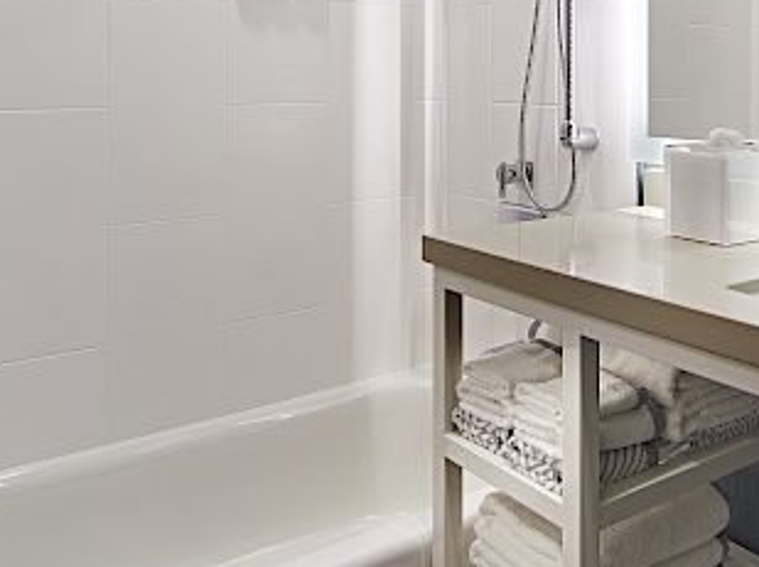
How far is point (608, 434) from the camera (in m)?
1.407
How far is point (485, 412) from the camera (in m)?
1.521
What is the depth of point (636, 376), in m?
1.468
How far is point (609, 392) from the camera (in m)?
1.436
